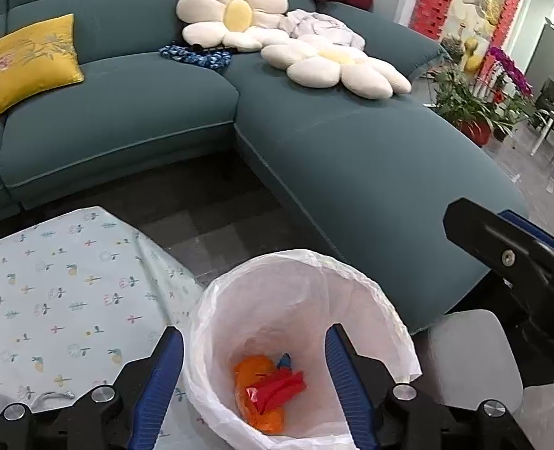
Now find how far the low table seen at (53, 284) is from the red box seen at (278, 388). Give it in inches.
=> approx. 14.2 in
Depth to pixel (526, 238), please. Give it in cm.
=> approx. 8.5 cm
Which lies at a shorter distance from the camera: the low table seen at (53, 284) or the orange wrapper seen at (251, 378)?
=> the low table
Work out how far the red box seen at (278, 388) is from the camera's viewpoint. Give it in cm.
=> approx. 45.4 cm
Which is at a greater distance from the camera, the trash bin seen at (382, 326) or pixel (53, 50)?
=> pixel (53, 50)
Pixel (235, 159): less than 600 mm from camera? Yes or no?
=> no
